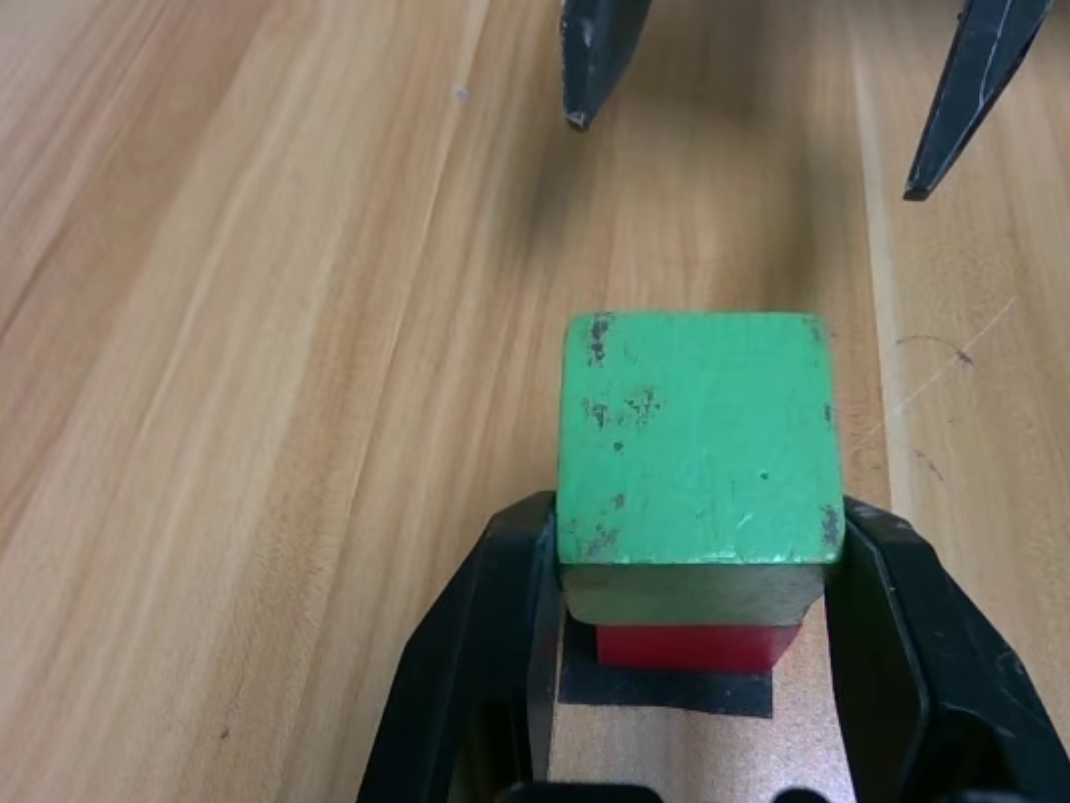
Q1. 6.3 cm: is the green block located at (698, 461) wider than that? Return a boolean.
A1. False

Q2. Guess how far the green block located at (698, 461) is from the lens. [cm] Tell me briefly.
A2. Depth: 11.0 cm.

